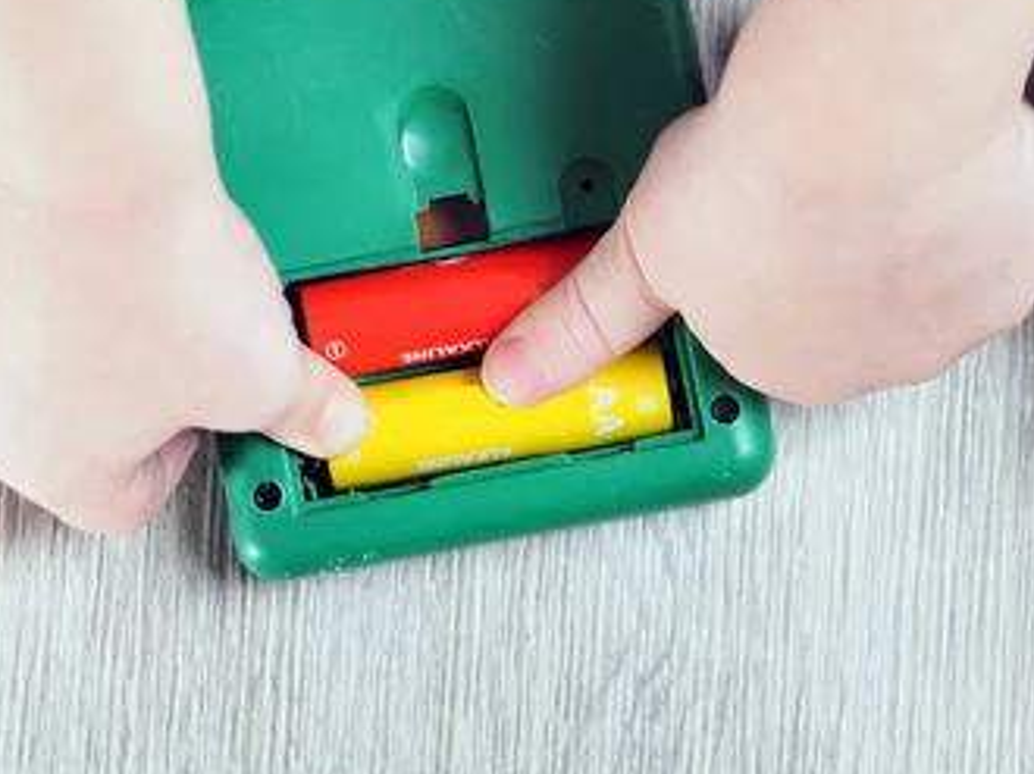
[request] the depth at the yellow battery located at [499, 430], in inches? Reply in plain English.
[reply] The camera is separated from the yellow battery located at [499, 430] by 17 in.
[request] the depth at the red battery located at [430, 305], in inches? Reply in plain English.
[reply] The camera is separated from the red battery located at [430, 305] by 17 in.
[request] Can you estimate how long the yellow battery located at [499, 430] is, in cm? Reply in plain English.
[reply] Tip to tip, the yellow battery located at [499, 430] measures about 5 cm.
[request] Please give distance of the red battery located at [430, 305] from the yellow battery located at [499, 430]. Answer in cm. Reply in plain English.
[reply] Straight-line distance, the red battery located at [430, 305] to the yellow battery located at [499, 430]: 2 cm.
